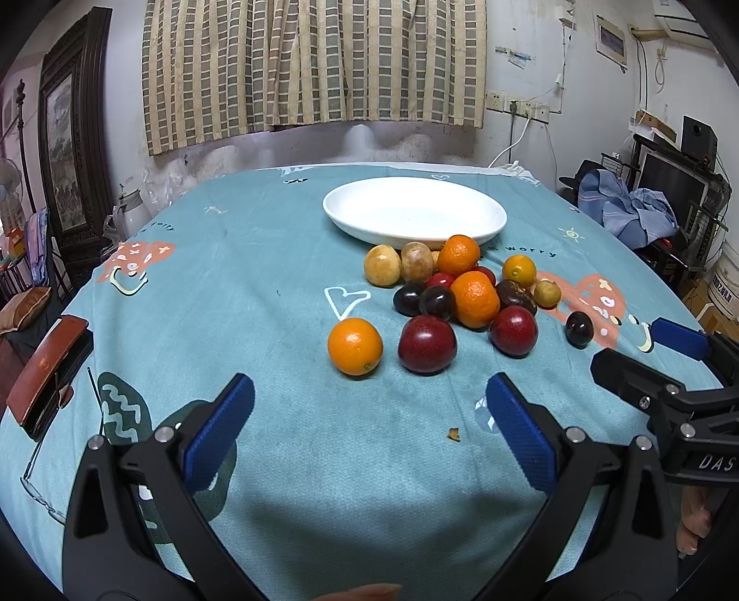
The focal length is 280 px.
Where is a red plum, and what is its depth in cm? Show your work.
Location: (428, 345)
Endpoints: (421, 374), (435, 317)
Span in the image = √((435 - 421)² + (374 - 317)²) = 59 px
True span ≈ 3.9 cm
Distance from the camera = focal length · true span / span in the image = 280 · 3.9 / 59 = 18.5 cm
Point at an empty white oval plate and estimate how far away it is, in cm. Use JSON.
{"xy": [414, 210], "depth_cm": 41.8}
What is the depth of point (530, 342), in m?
0.18
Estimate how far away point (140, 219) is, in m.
0.74
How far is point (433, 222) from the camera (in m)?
0.38
